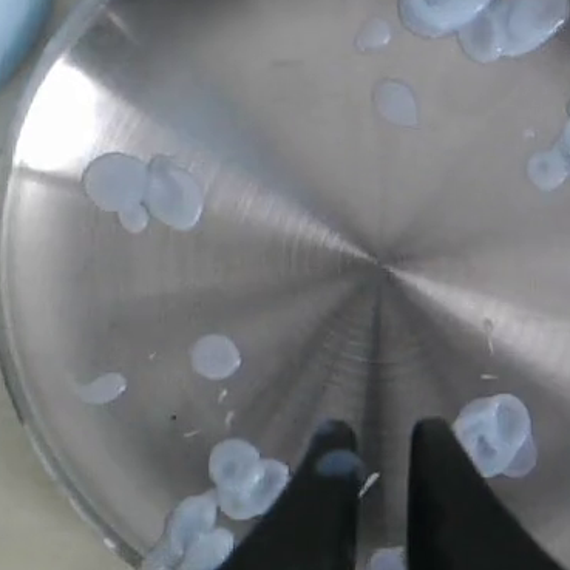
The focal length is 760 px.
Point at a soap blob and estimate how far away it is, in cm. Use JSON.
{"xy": [495, 434], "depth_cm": 21.1}
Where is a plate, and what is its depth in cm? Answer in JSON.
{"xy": [380, 212], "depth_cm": 21.0}
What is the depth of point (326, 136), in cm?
20.9
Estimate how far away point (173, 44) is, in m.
0.20
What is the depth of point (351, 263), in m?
0.21
